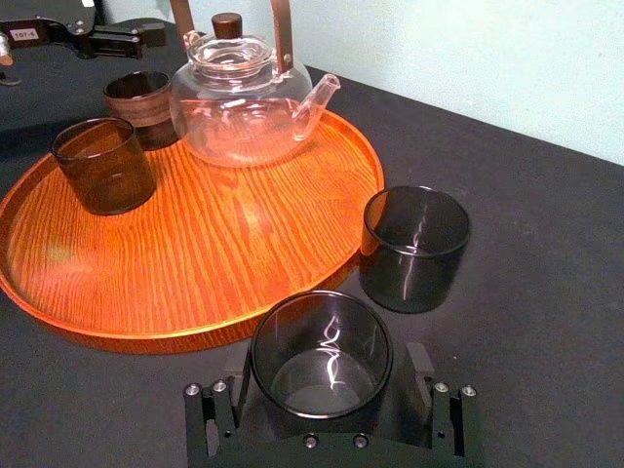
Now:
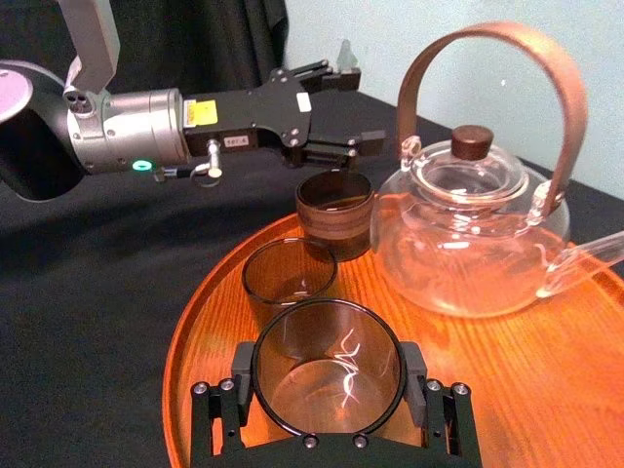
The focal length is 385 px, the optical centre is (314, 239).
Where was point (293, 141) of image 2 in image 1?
[79, 30]
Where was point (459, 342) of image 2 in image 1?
[246, 184]
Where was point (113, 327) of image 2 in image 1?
out of view
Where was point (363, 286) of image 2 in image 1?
[174, 162]
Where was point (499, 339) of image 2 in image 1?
[275, 177]
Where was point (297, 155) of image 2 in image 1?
[87, 45]
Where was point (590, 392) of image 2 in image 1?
[330, 194]
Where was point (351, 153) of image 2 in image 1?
[135, 40]
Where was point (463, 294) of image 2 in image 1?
[243, 146]
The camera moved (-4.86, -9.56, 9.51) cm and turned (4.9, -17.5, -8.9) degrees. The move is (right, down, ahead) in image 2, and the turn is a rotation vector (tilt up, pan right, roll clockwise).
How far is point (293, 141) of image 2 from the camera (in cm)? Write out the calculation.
Same point in image 1: (79, 30)
Lens distortion: small
With the camera's turn undone = (79, 30) rotated by (-4.9, 17.5, 8.9) degrees = (251, 70)
Parallax in y = 70 - 141 = -71 px
Pixels from centre = 70 - 239 = -169 px
Depth = (focal length * move down - pixels from centre * move ahead) / parallax = (385 * (-9.56) - (-169) * 9.51) / (-71) = (-3680.6 - (-1607.19)) / (-71) = -2073.41 / (-71) = 29.2 cm
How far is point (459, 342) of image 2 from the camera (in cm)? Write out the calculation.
Same point in image 1: (246, 184)
Lens distortion: small
With the camera's turn undone = (246, 184) rotated by (-4.9, 17.5, 8.9) degrees = (371, 217)
Parallax in y = 217 - 342 = -125 px
Pixels from centre = 217 - 239 = -22 px
Depth = (focal length * move down - pixels from centre * move ahead) / parallax = (385 * (-9.56) - (-22) * 9.51) / (-125) = (-3680.6 - (-209.22)) / (-125) = -3471.38 / (-125) = 27.8 cm
